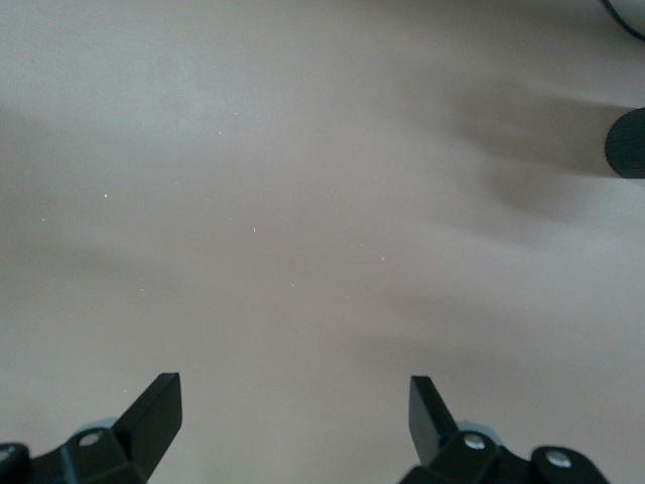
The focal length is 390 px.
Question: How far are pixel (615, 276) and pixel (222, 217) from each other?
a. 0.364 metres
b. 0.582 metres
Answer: b. 0.582 metres

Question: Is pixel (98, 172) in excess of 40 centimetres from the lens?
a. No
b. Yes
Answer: b. Yes

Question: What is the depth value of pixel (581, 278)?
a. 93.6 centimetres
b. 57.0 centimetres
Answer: b. 57.0 centimetres

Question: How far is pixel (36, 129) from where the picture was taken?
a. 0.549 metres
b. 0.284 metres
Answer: a. 0.549 metres

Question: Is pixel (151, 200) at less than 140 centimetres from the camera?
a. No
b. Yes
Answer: b. Yes

